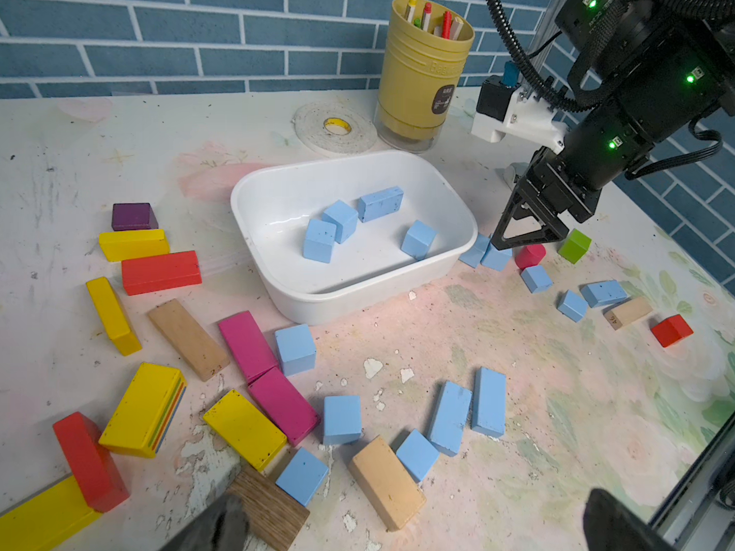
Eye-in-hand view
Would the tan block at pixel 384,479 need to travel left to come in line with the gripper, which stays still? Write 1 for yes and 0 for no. 0
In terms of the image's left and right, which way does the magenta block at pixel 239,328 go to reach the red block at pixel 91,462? Left
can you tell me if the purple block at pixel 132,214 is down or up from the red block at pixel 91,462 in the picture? Up
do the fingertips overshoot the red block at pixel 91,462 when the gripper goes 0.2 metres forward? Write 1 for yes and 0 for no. 1
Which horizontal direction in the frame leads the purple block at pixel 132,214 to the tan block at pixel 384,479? Right
